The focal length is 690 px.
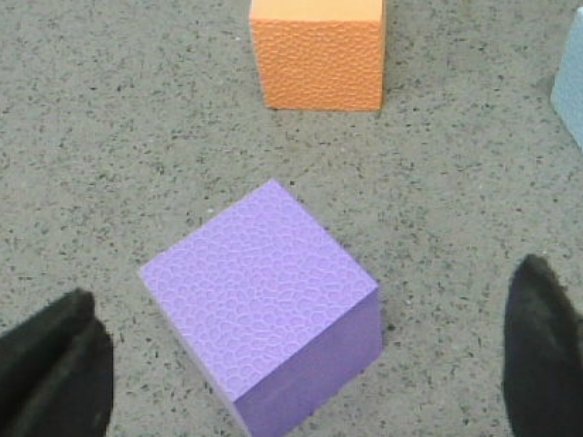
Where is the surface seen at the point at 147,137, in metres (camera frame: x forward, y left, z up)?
(0.353, 0.072, 0.041)

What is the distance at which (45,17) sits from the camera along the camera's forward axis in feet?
1.36

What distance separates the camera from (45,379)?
0.09m

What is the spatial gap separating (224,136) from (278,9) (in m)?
0.07

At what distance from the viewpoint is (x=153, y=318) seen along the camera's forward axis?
29.7cm

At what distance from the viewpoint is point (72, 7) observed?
16.39 inches

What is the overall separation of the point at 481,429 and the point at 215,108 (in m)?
0.20

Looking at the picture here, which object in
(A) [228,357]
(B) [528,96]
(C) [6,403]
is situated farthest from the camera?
(B) [528,96]

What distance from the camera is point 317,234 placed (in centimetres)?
24.1

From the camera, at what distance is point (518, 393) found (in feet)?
0.35

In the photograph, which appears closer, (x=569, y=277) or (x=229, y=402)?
(x=229, y=402)

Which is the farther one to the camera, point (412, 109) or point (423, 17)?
point (423, 17)

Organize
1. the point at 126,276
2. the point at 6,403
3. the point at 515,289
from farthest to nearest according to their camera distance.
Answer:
1. the point at 126,276
2. the point at 515,289
3. the point at 6,403

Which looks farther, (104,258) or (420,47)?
(420,47)

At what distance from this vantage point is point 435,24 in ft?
1.24

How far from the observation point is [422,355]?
0.28 m

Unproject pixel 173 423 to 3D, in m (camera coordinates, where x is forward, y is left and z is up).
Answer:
(0.272, 0.045, -0.078)

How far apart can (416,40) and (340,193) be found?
10.9 cm

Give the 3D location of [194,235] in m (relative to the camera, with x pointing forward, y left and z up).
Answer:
(0.247, 0.034, -0.006)

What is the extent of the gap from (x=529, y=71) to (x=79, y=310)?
30.7 cm

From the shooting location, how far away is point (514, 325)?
109 millimetres

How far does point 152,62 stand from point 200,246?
0.573 ft

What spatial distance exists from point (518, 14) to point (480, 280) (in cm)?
16.8
